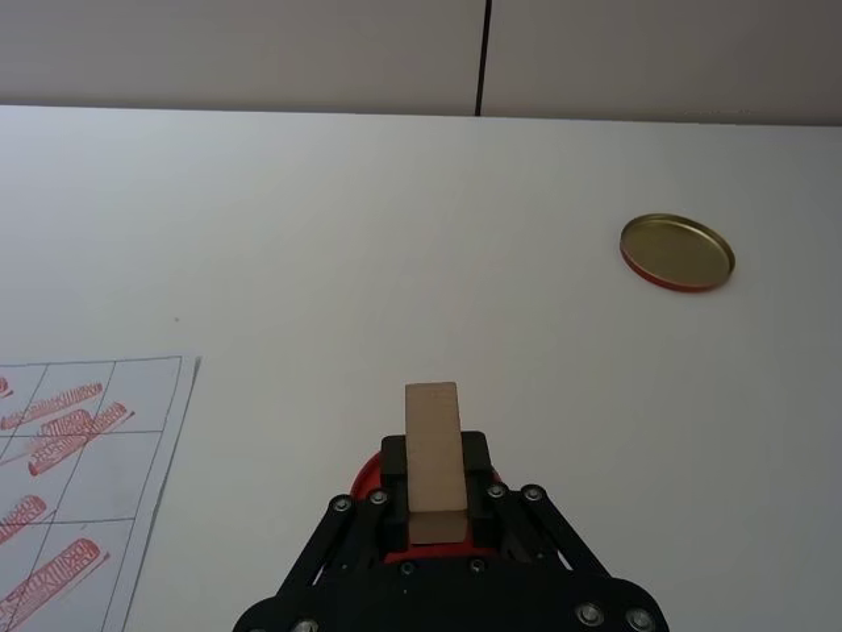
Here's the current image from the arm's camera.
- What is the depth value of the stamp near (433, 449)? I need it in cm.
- 16.4 centimeters.
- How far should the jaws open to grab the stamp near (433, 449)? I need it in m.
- 0.018 meters.
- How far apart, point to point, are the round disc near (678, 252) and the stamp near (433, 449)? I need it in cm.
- 23.8 centimeters.
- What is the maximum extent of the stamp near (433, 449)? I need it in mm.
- 50 millimeters.
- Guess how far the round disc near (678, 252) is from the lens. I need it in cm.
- 32.2 centimeters.
